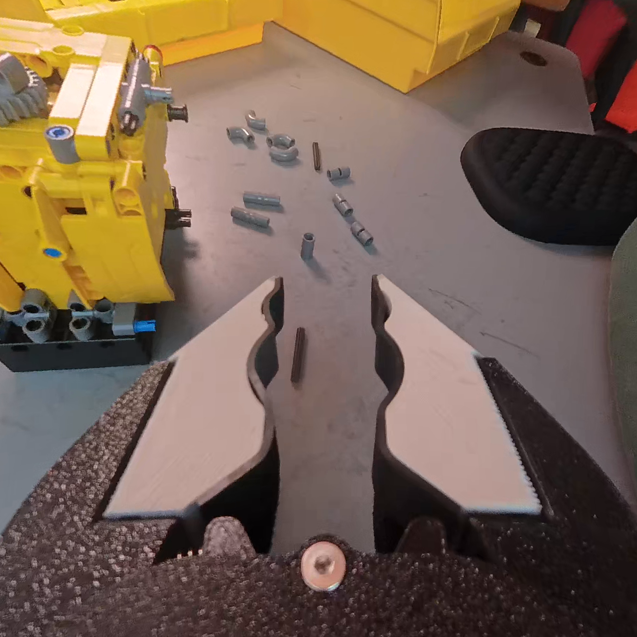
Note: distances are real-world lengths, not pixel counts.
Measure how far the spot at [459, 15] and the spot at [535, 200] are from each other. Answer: 33.8 cm
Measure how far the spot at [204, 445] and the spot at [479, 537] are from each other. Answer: 5.0 cm
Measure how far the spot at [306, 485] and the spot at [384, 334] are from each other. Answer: 9.6 cm
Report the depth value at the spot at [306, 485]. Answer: 16.8 cm
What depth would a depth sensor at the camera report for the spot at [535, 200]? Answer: 27.6 cm
